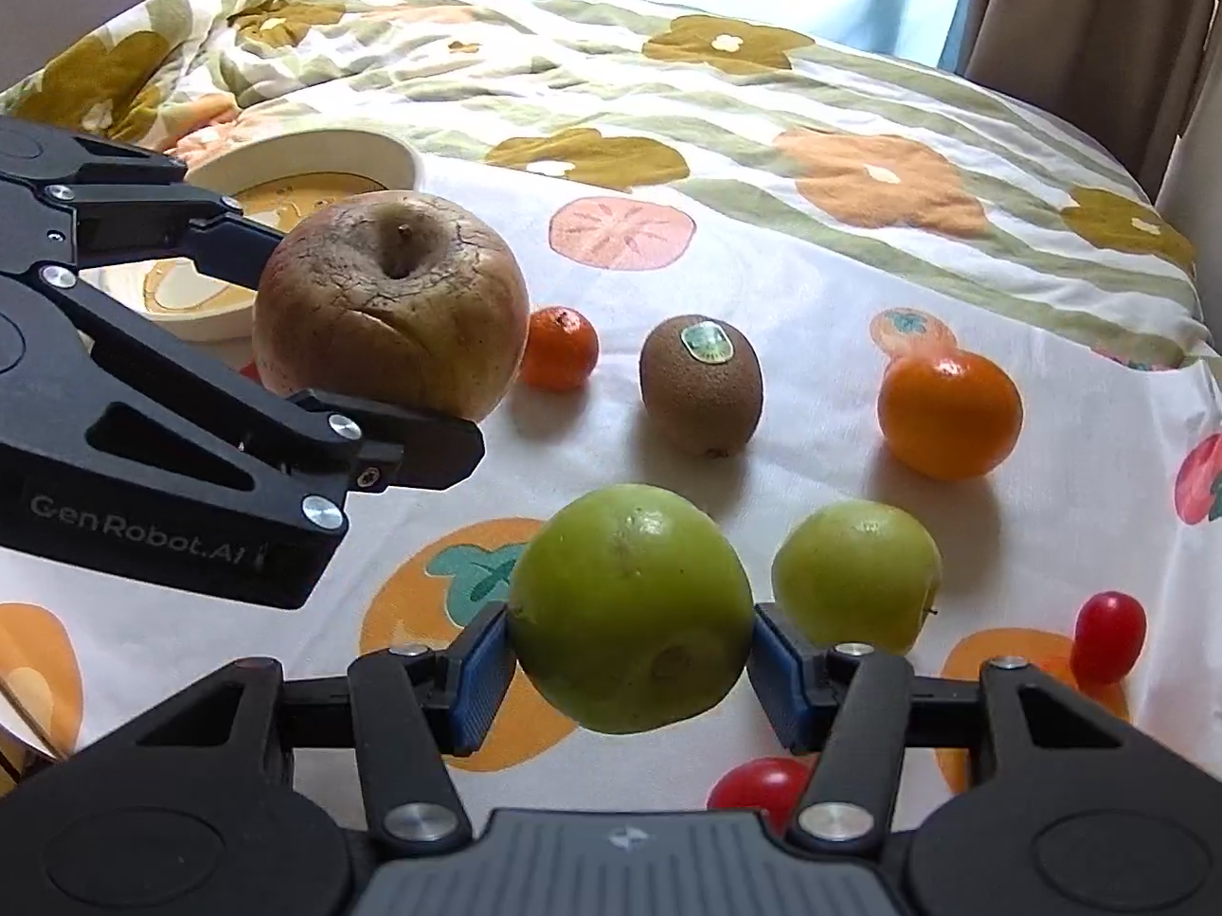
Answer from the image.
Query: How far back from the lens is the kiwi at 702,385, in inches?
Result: 10.5 in
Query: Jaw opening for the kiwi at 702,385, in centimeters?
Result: 4.8 cm
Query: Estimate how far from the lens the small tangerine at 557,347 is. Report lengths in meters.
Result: 0.290 m
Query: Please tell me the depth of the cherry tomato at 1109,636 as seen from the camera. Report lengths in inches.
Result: 8.3 in
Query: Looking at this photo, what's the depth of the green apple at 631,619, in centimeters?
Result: 11.6 cm
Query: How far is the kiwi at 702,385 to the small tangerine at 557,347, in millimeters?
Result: 64 mm
